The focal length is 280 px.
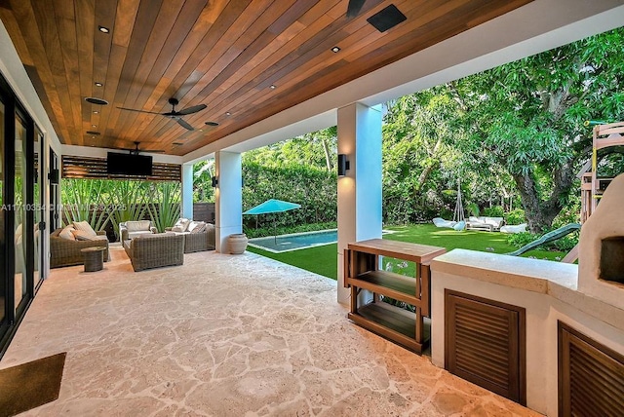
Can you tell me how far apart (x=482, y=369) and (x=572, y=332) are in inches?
30.0

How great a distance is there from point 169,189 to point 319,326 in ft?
29.5

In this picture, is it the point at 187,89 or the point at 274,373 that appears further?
the point at 187,89

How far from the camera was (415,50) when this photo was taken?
2967mm

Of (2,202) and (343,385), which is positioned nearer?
(343,385)

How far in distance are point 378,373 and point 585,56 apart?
469 cm

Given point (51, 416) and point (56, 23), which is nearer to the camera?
point (51, 416)

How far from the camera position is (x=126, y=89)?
4.17m

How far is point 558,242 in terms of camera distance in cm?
527

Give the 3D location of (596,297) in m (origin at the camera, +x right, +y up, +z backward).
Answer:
(1.62, -0.51, -1.57)

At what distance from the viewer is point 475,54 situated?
256 cm

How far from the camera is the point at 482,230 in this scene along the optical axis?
9.09 m

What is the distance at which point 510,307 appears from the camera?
209 centimetres

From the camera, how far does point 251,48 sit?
9.81 ft

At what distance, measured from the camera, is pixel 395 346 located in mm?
2875

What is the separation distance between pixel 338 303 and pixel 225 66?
3.52 m

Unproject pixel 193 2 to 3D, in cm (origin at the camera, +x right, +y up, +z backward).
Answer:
(-98, 170, -228)

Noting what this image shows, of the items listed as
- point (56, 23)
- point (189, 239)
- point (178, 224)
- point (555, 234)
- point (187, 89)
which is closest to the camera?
point (56, 23)

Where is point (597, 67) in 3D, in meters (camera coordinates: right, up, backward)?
(4.24, 2.09, -4.10)

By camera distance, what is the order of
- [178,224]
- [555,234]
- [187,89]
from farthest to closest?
[178,224]
[187,89]
[555,234]

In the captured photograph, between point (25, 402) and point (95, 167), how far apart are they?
29.6 ft

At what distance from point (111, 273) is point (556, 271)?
699cm

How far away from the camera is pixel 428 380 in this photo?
2312 millimetres
